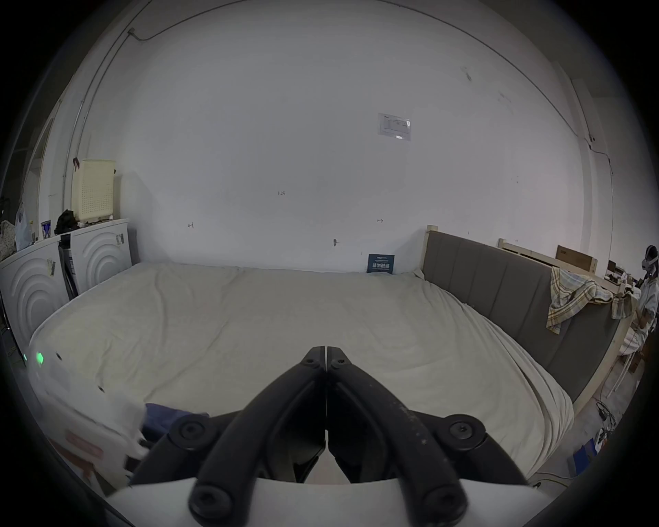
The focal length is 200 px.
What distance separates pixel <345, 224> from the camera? around 115.8 cm
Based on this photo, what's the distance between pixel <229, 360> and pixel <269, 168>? around 102.6 cm
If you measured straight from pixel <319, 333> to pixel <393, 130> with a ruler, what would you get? around 123.3 cm
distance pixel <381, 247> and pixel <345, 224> around 27.3 cm
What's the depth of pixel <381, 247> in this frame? around 121.2 cm
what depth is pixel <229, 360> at around 41.3 cm
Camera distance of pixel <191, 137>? around 91.0 cm
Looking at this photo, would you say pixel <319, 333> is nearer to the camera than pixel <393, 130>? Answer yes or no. yes
